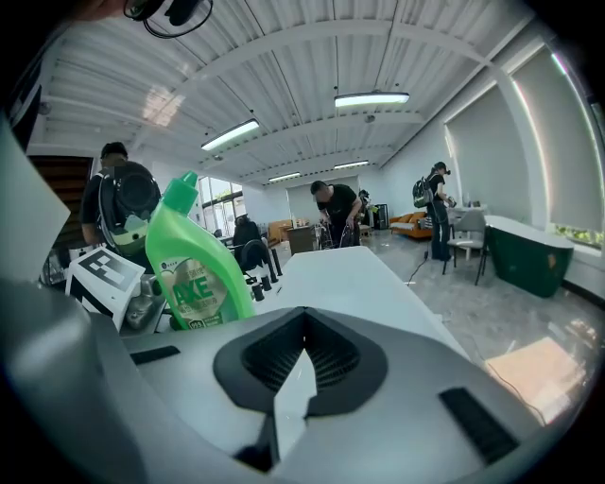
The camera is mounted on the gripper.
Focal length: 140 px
(1) depth of pixel (310,141)
(in feet)
Solution: Estimated at 10.1 ft.
(2) How far does pixel (357,116) lie from the point of view of this shot in feet?
Solution: The depth is 7.0 ft.
(3) I'd like the distance from the camera to pixel (197,160). (in feet)
Solution: 8.8 ft from the camera.
